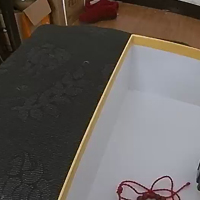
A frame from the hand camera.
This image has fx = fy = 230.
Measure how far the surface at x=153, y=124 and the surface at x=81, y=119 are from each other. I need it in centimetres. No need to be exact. 11 centimetres
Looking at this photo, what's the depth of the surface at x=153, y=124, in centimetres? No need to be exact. 34 centimetres
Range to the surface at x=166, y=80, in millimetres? 345 millimetres
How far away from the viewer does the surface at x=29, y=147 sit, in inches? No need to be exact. 13 inches
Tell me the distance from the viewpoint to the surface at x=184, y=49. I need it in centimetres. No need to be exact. 30 centimetres
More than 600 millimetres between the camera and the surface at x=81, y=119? nope
